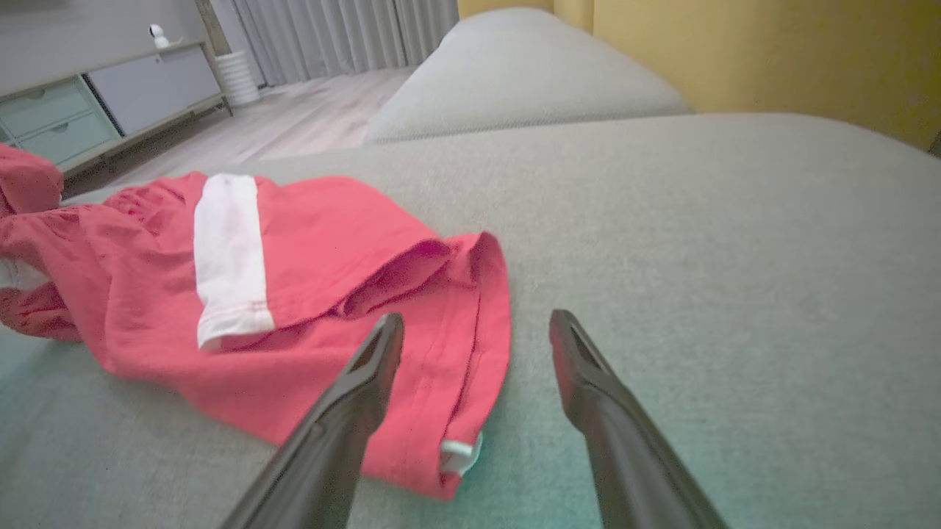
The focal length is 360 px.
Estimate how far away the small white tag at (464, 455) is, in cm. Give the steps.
Real size ≈ 1.4 cm
Edges: (440, 455), (479, 455)
Size in the image = 479 − 440 = 39 px
Distance from the camera = focal length × real size / size in the image = 360 × 1.4 / 39 = 12.9 cm
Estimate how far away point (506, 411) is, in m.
0.15
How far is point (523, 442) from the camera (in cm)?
13.8
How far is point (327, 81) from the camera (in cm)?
318.9
